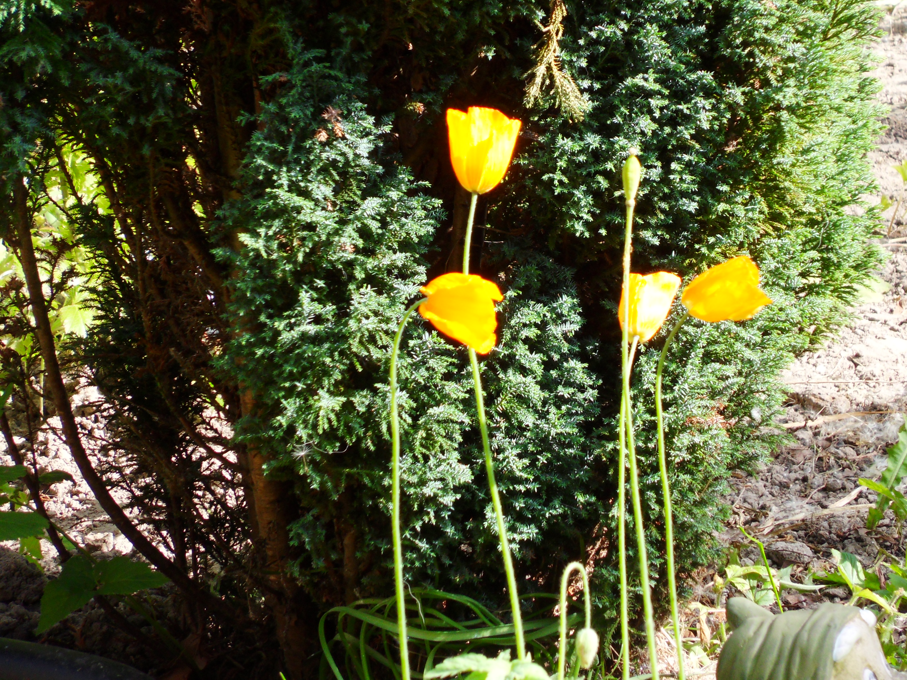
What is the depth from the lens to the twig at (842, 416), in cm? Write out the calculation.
Edges: (786, 429), (888, 410)
Actual size across the view ≈ 5.8 cm
Size in pixels = √((888 - 786)² + (429 - 410)²) = 104 px
Focal length ≈ 7730 px
Depth = focal length · actual size / size in pixels = 7730 · 5.8 / 104 = 431.1 cm
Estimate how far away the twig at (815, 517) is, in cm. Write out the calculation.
Edges: (771, 527), (873, 507)
Actual size across the view ≈ 5.6 cm
Size in pixels = √((873 - 771)² + (527 - 507)²) = 104 px
Depth = focal length · actual size / size in pixels = 7730 · 5.6 / 104 = 416.2 cm
